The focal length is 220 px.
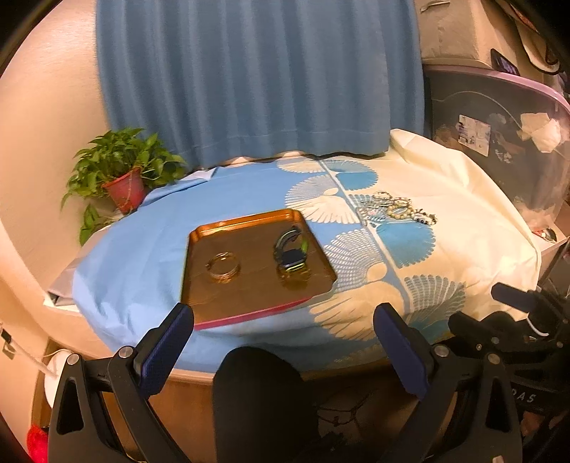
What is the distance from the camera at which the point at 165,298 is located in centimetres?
33.3

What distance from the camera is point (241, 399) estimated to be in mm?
215

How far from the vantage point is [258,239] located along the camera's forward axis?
1.457 ft

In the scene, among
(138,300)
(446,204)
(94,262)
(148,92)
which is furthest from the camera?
(148,92)

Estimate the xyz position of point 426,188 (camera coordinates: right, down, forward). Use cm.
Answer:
(43.8, -16.2, 55.6)

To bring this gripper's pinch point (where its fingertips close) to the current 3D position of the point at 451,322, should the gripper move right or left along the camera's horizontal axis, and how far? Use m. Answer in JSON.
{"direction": "right", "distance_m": 0.124}

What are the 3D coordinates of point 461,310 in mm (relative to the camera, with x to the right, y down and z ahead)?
(353, 135, 314)

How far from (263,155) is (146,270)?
1.950 feet

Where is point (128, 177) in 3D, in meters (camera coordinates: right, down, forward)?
(-0.494, -0.206, 0.548)

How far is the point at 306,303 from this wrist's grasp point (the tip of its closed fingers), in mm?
189

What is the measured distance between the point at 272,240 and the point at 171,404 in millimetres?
765

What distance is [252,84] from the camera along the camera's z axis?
24.01 inches

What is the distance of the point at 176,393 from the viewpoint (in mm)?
630

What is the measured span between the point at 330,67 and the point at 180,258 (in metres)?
0.75

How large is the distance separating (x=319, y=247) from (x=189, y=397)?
0.75 m

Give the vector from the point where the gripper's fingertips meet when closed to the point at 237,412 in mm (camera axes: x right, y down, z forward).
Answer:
(-55, 169, 69)

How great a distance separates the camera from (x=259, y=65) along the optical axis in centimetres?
56.6

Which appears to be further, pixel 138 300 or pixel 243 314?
pixel 138 300

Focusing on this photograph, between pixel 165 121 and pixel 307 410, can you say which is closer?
pixel 307 410

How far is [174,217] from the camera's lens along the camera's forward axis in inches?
21.97

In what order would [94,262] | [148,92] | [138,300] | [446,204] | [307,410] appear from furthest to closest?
[148,92] > [446,204] > [94,262] > [138,300] > [307,410]

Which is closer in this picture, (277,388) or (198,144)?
(277,388)

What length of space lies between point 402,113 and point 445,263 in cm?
68.1

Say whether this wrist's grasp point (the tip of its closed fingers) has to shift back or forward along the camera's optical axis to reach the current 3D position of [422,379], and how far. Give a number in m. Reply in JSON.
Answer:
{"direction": "back", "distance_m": 0.076}

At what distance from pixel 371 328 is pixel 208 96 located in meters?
0.82

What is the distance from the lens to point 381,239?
15.93 inches

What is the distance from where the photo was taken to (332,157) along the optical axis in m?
0.81
